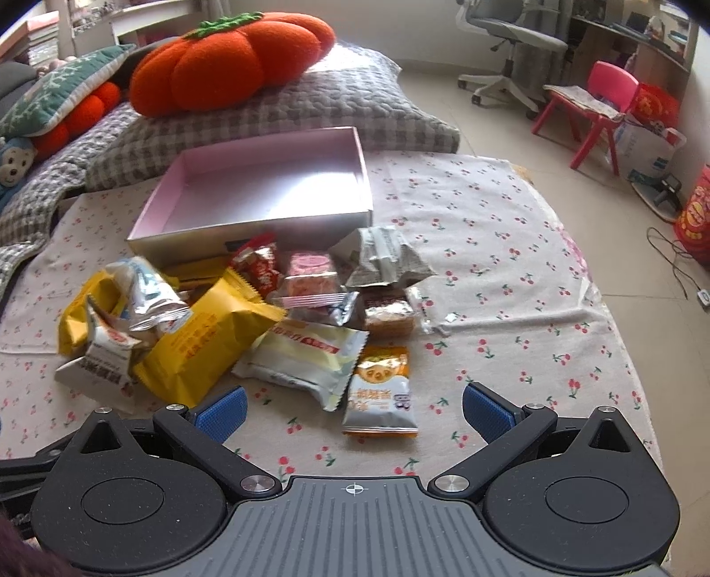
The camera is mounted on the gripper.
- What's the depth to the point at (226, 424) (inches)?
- 4.1 in
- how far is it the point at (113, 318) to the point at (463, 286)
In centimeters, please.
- 31.3 cm
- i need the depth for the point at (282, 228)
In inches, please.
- 11.5 in
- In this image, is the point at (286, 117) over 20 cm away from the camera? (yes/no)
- Yes
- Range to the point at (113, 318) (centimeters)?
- 22.3 cm
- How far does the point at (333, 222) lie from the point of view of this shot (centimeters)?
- 29.4 cm
